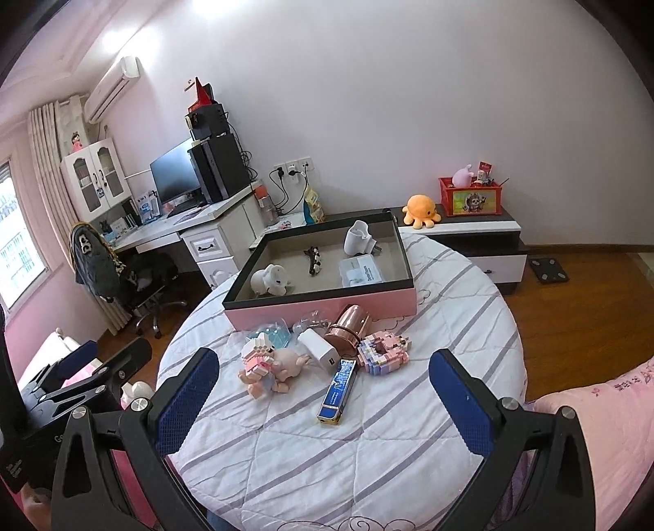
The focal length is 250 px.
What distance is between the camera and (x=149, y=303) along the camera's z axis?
1.698m

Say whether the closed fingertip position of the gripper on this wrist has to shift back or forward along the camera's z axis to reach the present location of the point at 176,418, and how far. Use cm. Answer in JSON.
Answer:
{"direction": "back", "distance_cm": 6.3}

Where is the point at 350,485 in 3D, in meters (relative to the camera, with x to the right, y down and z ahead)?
(0.025, 0.183, 0.168)

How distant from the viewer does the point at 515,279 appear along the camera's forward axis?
107.5 cm

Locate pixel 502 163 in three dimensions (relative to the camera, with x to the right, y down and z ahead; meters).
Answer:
(1.050, -0.680, 1.077)

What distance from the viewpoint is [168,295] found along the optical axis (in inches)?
80.39

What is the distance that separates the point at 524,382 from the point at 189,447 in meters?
0.403

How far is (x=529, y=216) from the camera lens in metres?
1.186

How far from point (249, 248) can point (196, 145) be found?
2.232 ft

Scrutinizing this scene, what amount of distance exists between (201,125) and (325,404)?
4.840 ft

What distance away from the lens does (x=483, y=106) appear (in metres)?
0.923

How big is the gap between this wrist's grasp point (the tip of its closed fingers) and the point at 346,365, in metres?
0.159

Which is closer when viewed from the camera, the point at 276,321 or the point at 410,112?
the point at 276,321

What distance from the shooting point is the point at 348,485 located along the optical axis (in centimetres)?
16.9

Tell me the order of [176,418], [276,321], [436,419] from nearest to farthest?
[176,418]
[436,419]
[276,321]

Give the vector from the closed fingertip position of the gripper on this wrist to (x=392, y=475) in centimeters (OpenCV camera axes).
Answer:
(6.0, 13.6, 3.7)

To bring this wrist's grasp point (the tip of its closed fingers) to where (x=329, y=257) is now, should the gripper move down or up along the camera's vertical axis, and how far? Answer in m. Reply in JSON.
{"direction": "up", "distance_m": 0.080}

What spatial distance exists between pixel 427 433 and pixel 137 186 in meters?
2.627

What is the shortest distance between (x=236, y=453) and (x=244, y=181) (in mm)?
1485

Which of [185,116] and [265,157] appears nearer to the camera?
[185,116]

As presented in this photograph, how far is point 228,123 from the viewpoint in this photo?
125.1 cm

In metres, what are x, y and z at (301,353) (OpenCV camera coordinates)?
(-0.028, 0.097, 0.323)

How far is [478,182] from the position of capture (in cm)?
109.8

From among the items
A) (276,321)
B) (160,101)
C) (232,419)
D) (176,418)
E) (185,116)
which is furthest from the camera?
(160,101)

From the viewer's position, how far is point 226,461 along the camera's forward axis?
207mm

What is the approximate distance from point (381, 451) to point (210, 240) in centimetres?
127.0

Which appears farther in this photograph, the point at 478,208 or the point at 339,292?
the point at 478,208
